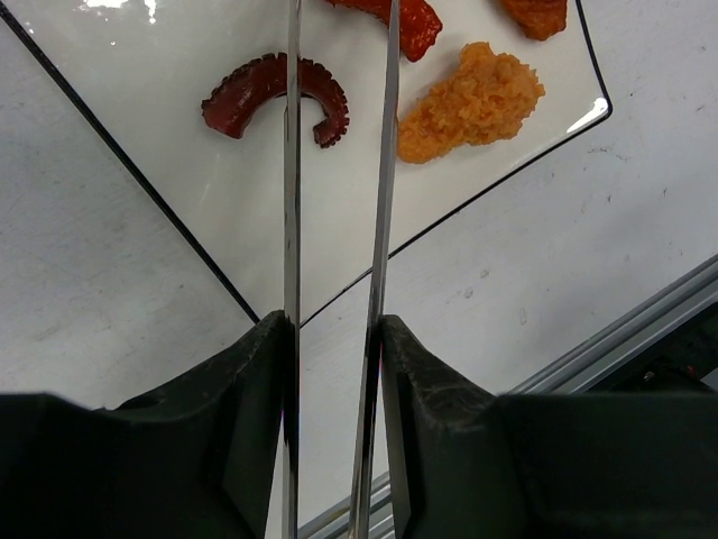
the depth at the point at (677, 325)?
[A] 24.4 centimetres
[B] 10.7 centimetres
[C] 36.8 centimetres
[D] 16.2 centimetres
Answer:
C
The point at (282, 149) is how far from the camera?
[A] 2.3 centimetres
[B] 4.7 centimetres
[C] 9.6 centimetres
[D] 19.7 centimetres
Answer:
D
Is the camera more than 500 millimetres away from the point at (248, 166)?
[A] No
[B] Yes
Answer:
A
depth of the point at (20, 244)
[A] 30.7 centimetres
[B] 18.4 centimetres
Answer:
B
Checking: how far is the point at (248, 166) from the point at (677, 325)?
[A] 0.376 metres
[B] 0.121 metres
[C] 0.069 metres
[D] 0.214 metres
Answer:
A
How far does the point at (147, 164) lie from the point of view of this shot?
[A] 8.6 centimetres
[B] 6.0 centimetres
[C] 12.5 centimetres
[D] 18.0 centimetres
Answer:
D
